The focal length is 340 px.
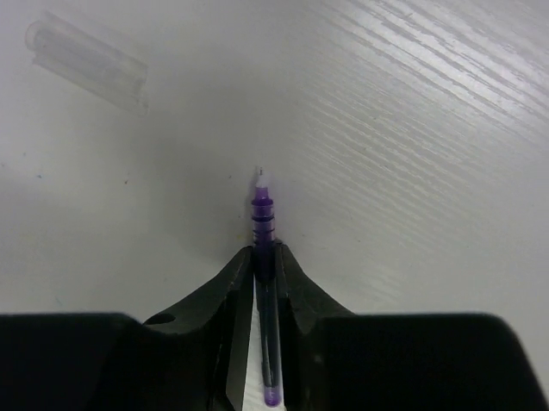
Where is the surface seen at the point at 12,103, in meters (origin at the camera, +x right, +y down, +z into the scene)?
(-0.107, -0.042, 0.139)

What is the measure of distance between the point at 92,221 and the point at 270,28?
11.3cm

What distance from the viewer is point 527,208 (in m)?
0.138

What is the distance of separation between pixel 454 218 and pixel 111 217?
0.150 m

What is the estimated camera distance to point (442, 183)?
137 mm

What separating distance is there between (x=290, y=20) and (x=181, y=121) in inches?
2.20

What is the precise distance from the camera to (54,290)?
0.170 meters

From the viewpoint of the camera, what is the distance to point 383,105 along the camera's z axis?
0.422 feet

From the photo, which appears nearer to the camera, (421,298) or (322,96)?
(322,96)

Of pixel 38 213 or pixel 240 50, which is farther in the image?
pixel 38 213

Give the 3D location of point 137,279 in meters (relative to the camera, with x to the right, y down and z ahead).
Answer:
(-0.066, 0.036, 0.164)

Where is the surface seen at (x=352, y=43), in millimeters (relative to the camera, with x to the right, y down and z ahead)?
(28, -58, 122)

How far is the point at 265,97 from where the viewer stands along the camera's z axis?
0.430 feet

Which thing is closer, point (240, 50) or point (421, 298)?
point (240, 50)

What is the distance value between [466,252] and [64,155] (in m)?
0.178

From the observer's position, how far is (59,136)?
0.142 meters

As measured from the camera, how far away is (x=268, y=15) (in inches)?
4.77

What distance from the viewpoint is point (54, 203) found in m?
0.153

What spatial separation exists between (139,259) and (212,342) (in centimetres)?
11.2

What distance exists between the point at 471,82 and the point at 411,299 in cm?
9.5

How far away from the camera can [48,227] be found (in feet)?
0.517
